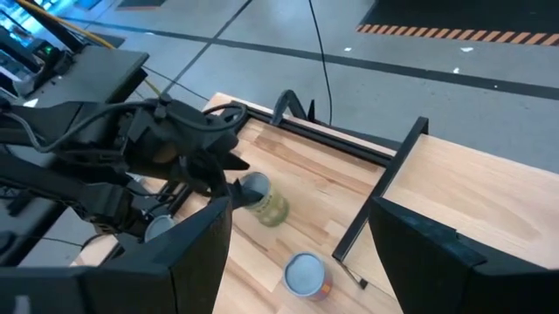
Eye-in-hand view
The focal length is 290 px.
hand-frame displacement to the can at (271, 209) ... Left by 23 millimetres, then down by 206 millimetres, then forward by 344 millimetres
forward gripper travel left to the dark thin bar at (420, 129) ... 245 millimetres
gripper lateral delta to the dark thin bar at (420, 129) ... Right by 165 millimetres
